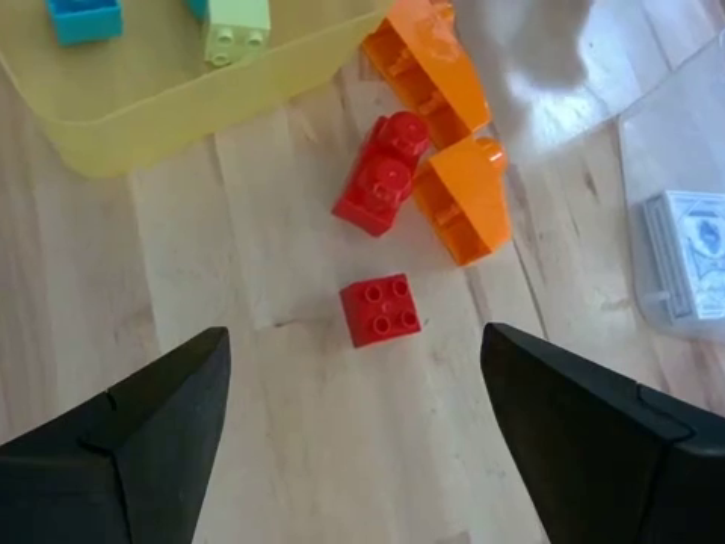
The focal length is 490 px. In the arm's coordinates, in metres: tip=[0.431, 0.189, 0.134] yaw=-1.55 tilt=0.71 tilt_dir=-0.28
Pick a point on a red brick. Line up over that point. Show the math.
Red brick: at (382, 309)
Going straight down, the gripper lands at: (271, 393)
Error right in the image ≈ 0.053 m
Error up in the image ≈ 0.041 m
Image right, in the arm's axes = (cos(yaw), sin(yaw)) = (cos(-1.55), sin(-1.55)) = (0.021, -1.000)
Image up, in the arm's axes = (-sin(yaw), cos(yaw)) = (1.000, 0.021)
Move = error right × image right + error up × image up = 0.053 × (0.021, -1.000) + 0.041 × (1.000, 0.021) = (0.042, -0.052) m
New position = tip + move = (0.431, 0.189) + (0.042, -0.052) = (0.473, 0.137) m
Length of the move = √(0.042² + (-0.052)²) = 0.067 m
Lined up before moving (within 0.02 m)? 0.067 ≥ 0.02, so no
